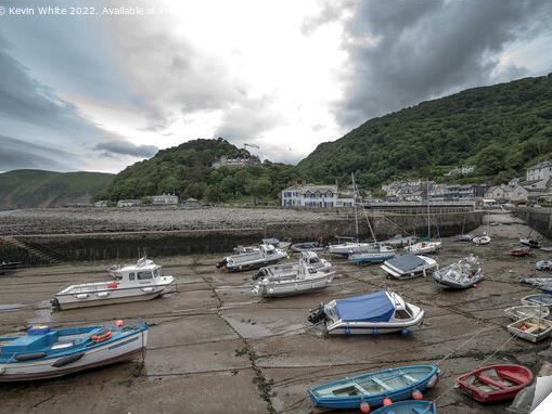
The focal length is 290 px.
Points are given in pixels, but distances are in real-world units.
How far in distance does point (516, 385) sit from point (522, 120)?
87079 millimetres

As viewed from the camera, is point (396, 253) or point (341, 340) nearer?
point (341, 340)

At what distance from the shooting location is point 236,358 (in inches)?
266

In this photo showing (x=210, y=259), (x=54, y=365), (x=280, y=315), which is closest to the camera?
(x=54, y=365)

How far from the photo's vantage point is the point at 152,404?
5.05m

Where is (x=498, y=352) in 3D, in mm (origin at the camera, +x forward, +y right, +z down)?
(7076, 5241, 3460)

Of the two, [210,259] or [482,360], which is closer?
[482,360]

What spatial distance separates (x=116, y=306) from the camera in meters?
10.7

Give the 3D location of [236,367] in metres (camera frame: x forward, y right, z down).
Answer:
(6.33, -0.87, 3.55)

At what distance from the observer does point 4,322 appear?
29.9 ft

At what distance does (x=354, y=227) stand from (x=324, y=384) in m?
20.8

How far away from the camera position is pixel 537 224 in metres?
28.2

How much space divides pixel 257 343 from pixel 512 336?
6665 mm

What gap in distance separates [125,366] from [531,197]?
56.0m

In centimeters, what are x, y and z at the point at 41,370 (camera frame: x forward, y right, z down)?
(555, -465, 324)

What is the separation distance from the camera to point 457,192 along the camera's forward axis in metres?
57.6

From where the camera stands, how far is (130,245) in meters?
19.2

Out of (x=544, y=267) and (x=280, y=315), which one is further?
(x=544, y=267)

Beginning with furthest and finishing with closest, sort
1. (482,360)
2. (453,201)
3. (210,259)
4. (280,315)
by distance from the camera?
1. (453,201)
2. (210,259)
3. (280,315)
4. (482,360)

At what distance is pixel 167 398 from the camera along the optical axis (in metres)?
5.22

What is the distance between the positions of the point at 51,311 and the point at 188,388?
26.4 ft

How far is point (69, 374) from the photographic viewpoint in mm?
5976

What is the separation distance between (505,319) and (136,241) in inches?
762
